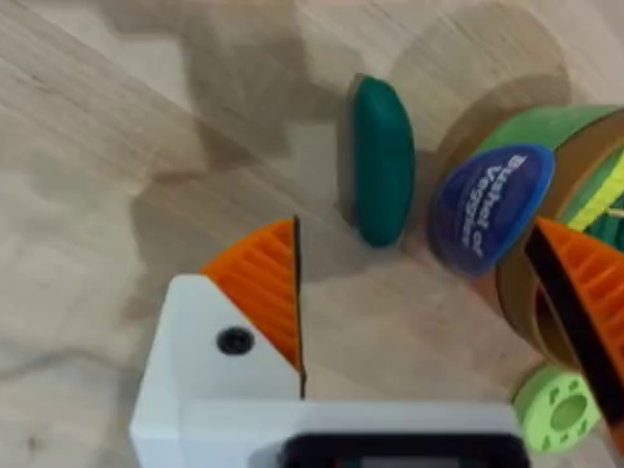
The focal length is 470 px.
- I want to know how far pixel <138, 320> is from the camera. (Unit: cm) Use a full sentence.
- Along the camera's viewing axis, pixel <138, 320> is 20.3 cm out.
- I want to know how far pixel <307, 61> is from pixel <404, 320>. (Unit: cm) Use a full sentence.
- distance from pixel <307, 61> to pixel <404, 320> is roughly 14.1 cm
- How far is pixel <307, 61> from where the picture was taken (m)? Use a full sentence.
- Pixel <307, 61> sits 0.198 m from the camera.
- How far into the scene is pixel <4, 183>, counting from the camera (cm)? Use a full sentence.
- Measured from the camera, pixel <4, 183> is 17.0 cm away.
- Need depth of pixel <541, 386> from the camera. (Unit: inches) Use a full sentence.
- From where the picture was taken, pixel <541, 386> is about 12.0 in away.
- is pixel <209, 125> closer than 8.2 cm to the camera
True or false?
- False.
